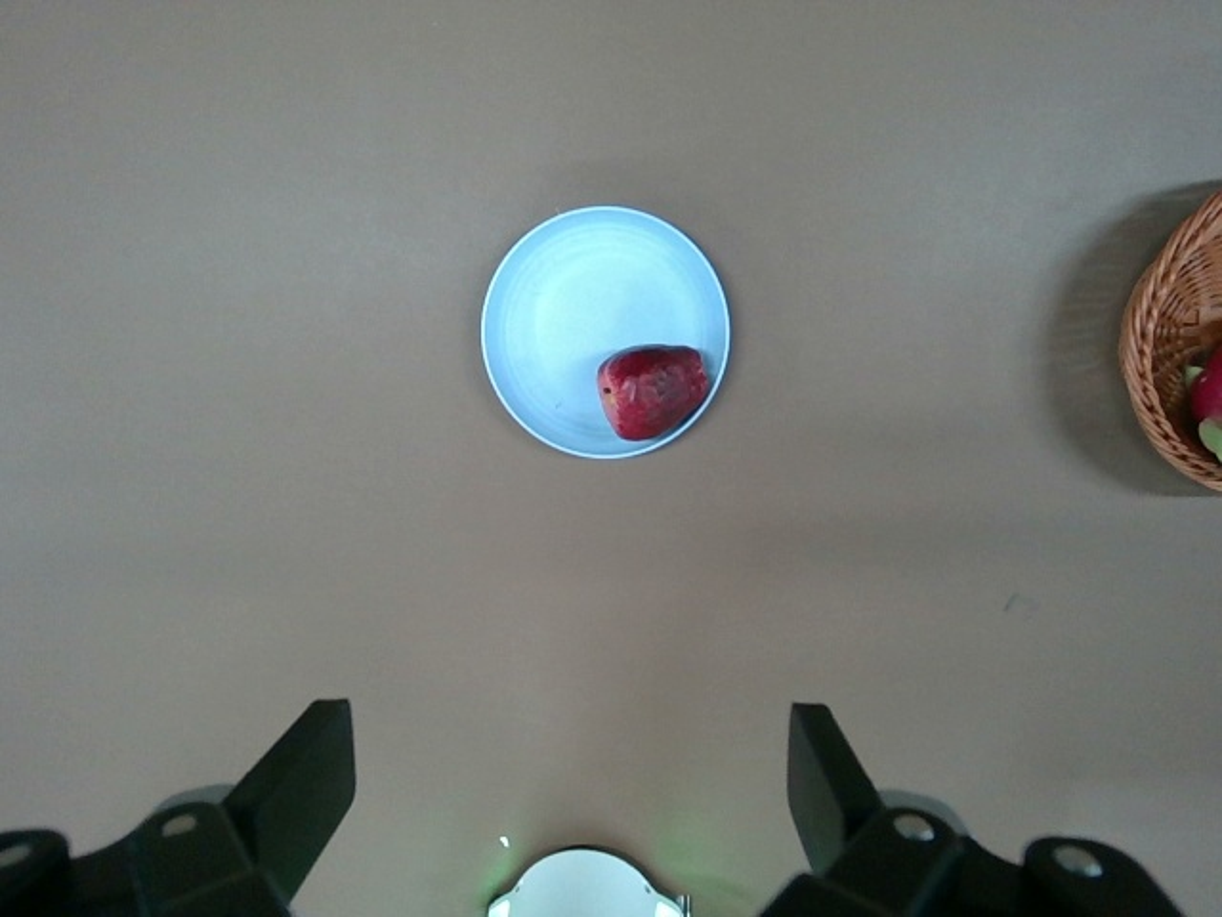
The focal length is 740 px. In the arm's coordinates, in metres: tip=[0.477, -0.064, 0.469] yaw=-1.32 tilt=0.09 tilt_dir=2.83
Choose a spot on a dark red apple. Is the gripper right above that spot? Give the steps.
Dark red apple: at (652, 386)
Going straight down, the gripper lands at: (629, 454)
Error right in the image ≈ 0.019 m
Error up in the image ≈ 0.056 m
Image right, in the arm's axes = (cos(yaw), sin(yaw)) = (cos(-1.32), sin(-1.32)) = (0.248, -0.969)
Image up, in the arm's axes = (-sin(yaw), cos(yaw)) = (0.969, 0.248)
Move = error right · image right + error up · image up = 0.019 · (0.248, -0.969) + 0.056 · (0.969, 0.248) = (0.059, -0.005) m
New position = tip + move = (0.477, -0.064) + (0.059, -0.005) = (0.536, -0.069) m
Distance to move = √(0.059² + (-0.005)²) = 0.059 m
Lined up (within 0.02 m)? 0.059 ≥ 0.02, so no
